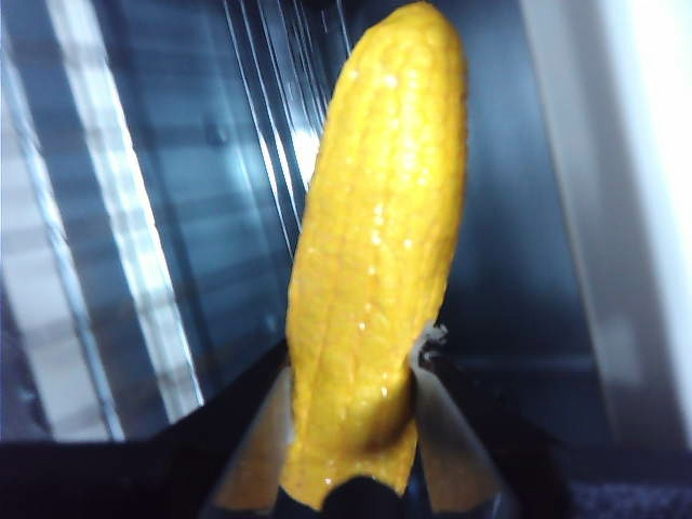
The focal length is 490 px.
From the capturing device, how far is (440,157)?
0.342 feet

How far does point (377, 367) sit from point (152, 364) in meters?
0.142

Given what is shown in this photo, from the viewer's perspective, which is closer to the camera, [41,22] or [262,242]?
[41,22]

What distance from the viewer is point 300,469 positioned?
0.118 meters

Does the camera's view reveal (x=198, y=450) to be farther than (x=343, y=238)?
No

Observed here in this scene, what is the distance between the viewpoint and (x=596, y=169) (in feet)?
0.254

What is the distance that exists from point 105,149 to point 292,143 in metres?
0.114

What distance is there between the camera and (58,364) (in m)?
0.186

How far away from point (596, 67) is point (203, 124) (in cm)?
21.4

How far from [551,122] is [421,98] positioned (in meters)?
0.031

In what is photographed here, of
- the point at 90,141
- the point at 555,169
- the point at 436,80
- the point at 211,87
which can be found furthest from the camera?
the point at 211,87

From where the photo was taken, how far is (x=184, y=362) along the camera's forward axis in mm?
226

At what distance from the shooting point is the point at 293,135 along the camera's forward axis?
0.976 ft

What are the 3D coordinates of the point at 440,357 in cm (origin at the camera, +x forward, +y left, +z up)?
(11.8, -2.1, -2.4)

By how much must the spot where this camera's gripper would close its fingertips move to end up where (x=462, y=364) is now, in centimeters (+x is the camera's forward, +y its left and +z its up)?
(18.5, -7.0, -4.4)

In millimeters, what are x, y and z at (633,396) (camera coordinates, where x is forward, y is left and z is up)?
(82, -46, -23)

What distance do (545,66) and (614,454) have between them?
5.7cm

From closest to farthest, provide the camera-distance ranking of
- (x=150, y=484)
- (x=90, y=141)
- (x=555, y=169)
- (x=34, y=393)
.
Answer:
1. (x=150, y=484)
2. (x=555, y=169)
3. (x=34, y=393)
4. (x=90, y=141)

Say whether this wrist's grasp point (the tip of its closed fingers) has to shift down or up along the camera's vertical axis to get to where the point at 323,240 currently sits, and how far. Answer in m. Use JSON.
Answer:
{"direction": "up", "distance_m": 0.030}

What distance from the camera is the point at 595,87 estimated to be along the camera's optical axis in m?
0.075

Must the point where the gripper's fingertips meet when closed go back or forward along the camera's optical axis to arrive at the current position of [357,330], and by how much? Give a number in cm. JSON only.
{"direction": "back", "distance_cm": 2.5}

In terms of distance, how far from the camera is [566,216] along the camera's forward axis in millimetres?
82

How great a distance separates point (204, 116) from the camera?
0.828 ft

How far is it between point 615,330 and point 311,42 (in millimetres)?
268

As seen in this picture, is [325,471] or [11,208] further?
[11,208]

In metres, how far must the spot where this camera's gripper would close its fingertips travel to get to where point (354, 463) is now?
0.029

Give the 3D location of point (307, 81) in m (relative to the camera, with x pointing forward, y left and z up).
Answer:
(0.297, 0.029, 0.107)
